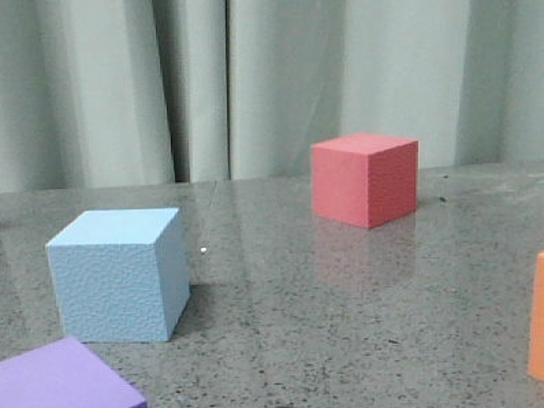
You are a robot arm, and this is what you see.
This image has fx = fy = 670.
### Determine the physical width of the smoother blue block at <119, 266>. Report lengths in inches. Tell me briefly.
Side to side, the width of the smoother blue block at <119, 266> is about 3.2 in.

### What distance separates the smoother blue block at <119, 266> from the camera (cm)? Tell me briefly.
The z-distance from the camera to the smoother blue block at <119, 266> is 36.3 cm.

